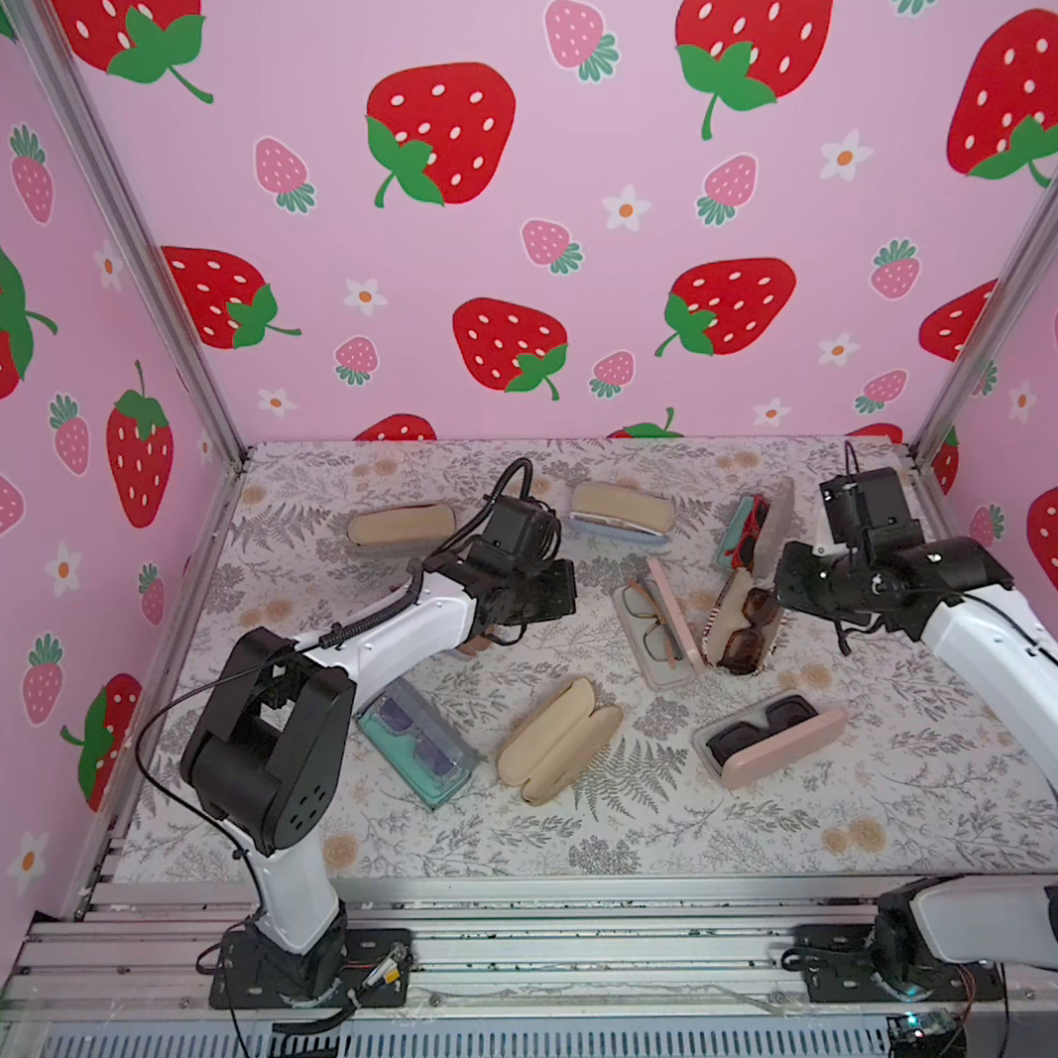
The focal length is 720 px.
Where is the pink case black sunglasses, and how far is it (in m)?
(738, 749), 0.820 m
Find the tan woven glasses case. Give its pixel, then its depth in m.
(566, 734), 0.913 m
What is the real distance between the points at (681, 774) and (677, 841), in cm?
7.9
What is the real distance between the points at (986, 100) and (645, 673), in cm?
80.6
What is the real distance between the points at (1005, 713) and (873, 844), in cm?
42.1
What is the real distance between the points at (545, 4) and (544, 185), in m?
0.20
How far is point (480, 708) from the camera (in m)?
0.94
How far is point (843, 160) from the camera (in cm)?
90.8
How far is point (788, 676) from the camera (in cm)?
97.0
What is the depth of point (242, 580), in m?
1.07
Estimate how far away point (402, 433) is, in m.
1.24
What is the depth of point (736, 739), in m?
0.90
